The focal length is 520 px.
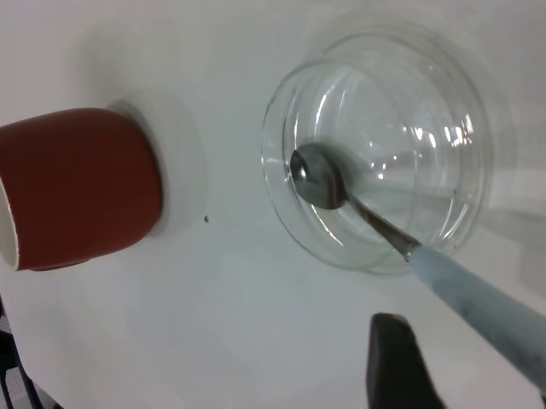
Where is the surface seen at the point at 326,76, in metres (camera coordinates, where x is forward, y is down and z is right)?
(0.201, -0.051, 0.022)

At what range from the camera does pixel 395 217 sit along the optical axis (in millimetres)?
192

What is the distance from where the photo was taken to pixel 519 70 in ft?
0.480

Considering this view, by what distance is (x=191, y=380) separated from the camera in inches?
14.42

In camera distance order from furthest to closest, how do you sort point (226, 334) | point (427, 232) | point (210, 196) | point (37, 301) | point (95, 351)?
point (37, 301) > point (95, 351) > point (226, 334) > point (210, 196) > point (427, 232)

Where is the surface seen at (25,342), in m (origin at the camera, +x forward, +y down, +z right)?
(0.784, 0.199, -0.364)

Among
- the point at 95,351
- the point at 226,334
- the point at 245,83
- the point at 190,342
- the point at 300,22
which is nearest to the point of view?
the point at 300,22

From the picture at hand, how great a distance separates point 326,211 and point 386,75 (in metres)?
0.064

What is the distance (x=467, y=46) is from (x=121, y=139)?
211 millimetres

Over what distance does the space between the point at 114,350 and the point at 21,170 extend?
0.254 meters

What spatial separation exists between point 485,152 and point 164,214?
8.65 inches

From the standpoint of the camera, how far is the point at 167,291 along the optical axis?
0.360 meters

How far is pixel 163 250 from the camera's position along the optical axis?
349 mm

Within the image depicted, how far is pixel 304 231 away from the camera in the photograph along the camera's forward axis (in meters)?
0.234

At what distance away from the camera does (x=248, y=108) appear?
24.2cm

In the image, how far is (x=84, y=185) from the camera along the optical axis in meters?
0.288

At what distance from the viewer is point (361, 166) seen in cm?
19.9

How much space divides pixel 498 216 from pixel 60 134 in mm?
234

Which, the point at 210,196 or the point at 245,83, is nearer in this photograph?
the point at 245,83

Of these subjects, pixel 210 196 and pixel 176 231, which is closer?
pixel 210 196

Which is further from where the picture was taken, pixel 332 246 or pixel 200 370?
pixel 200 370

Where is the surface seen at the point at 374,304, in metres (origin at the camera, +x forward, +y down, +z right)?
(0.212, 0.039, 0.043)

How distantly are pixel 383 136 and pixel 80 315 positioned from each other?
1.437ft
